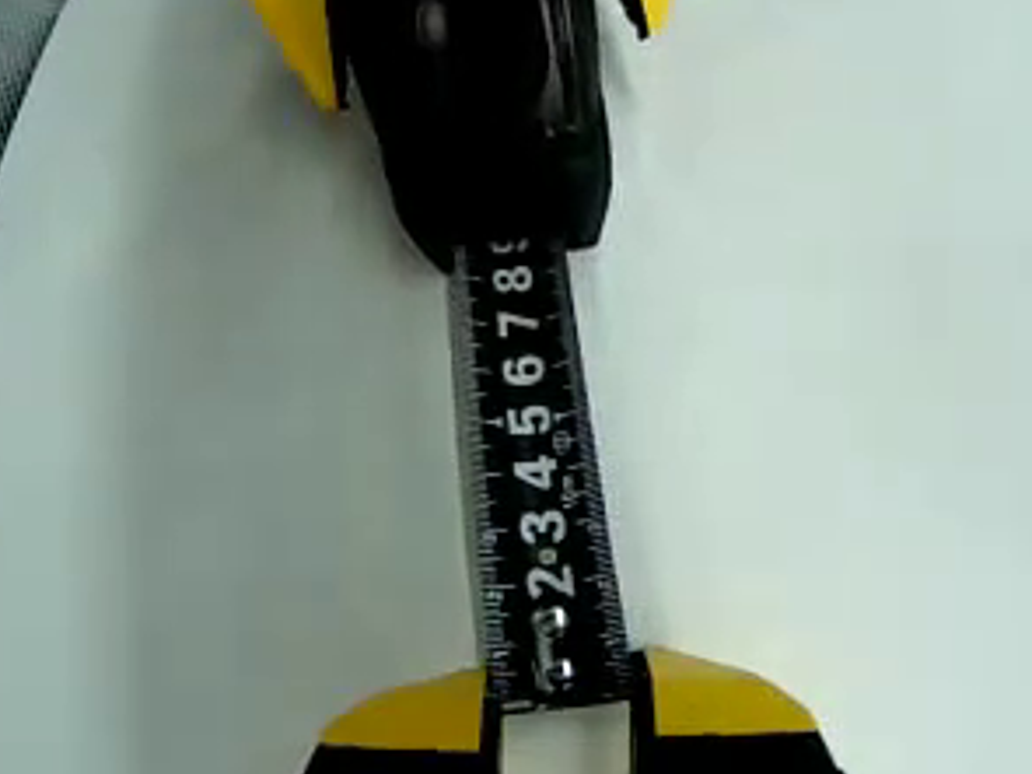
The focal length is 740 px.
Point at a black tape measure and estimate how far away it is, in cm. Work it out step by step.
Position in the image: (550, 618)
Edge pixels: (466, 486), (598, 464)
Size in the image = sqrt((598 - 466)^2 + (486 - 464)^2) = 134 px
Physical size ≈ 2.3 cm
Depth = focal length * physical size / size in the image = 740 * 2.3 / 134 = 12.7 cm
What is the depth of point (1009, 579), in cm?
12.4
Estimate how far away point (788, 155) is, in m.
0.17
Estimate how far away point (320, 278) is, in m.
0.16
